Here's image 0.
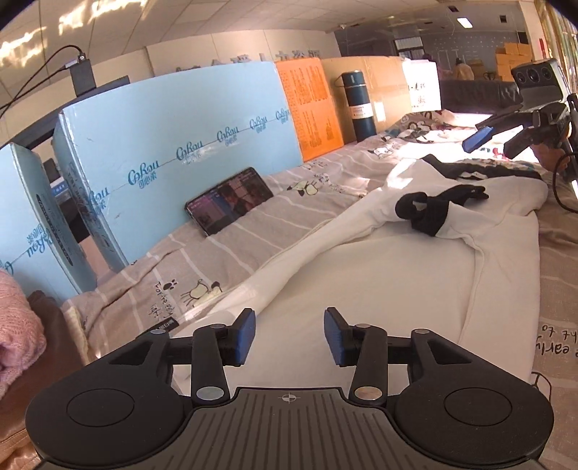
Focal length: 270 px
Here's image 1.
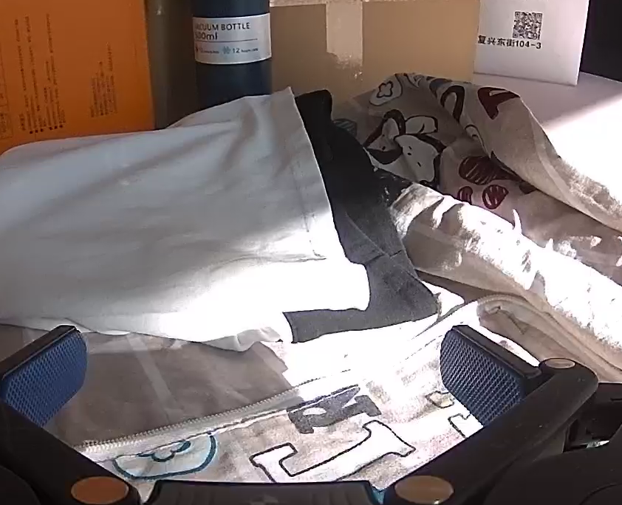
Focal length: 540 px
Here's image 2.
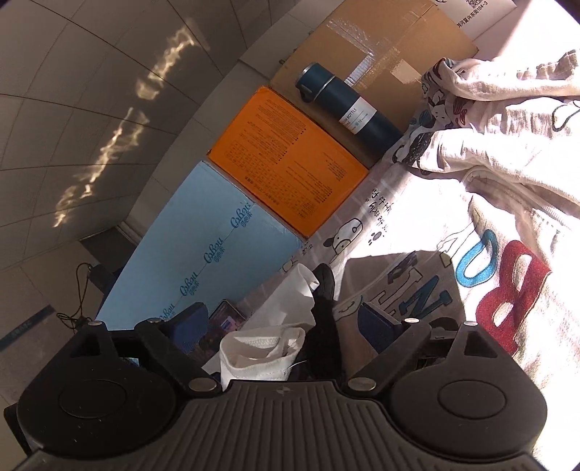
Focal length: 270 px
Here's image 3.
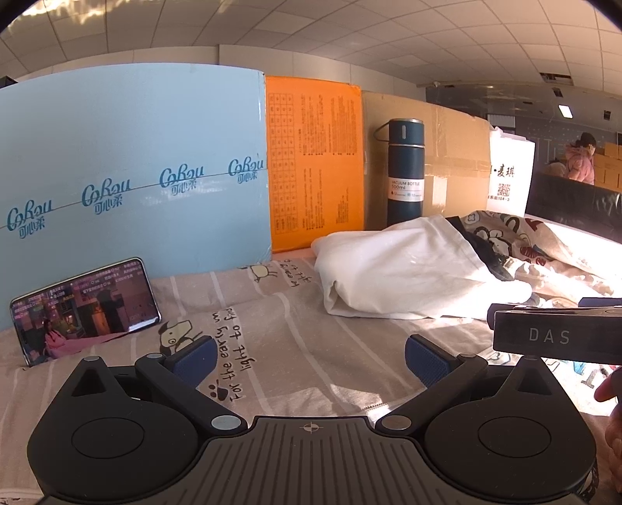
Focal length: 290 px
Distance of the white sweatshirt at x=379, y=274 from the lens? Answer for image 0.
The camera is 21.7 centimeters from the white sweatshirt at x=379, y=274.
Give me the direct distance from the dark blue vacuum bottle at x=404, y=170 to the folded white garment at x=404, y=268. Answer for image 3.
Approximately 23.2 centimeters.
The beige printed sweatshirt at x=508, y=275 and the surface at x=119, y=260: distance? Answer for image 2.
Around 433.4 centimeters, point to point.
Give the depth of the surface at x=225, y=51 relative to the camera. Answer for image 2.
About 304.0 centimeters.
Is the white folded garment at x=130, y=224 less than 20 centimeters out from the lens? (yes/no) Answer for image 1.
no
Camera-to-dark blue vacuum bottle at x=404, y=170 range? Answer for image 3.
Depth: 45.7 centimeters.
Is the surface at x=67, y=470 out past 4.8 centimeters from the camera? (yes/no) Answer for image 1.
yes
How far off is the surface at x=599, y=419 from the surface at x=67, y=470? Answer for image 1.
My estimate is 8.3 centimeters.
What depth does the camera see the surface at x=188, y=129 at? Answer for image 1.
Somewhere near 36.7 centimeters.
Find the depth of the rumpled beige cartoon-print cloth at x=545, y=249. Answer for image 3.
The rumpled beige cartoon-print cloth at x=545, y=249 sits about 31.2 centimeters away.
